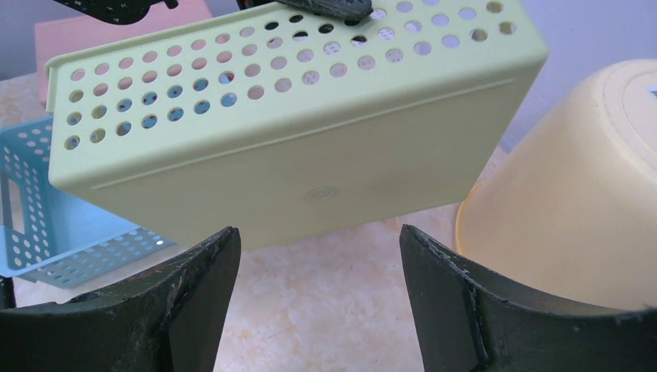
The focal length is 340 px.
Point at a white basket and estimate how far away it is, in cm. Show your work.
Location: (343, 137)
Opposite edges: (50, 175), (544, 60)
Size in the image = √((544 - 50)² + (175 - 60)²) = 507 px
Actual size ≈ 25.2 cm
Distance from the camera = focal length × actual size / size in the image = 340 × 25.2 / 507 = 16.9 cm
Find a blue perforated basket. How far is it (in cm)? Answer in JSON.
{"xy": [51, 235], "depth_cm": 41.9}
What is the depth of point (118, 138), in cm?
17.0
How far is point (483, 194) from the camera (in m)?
0.42
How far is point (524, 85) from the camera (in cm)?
17.1
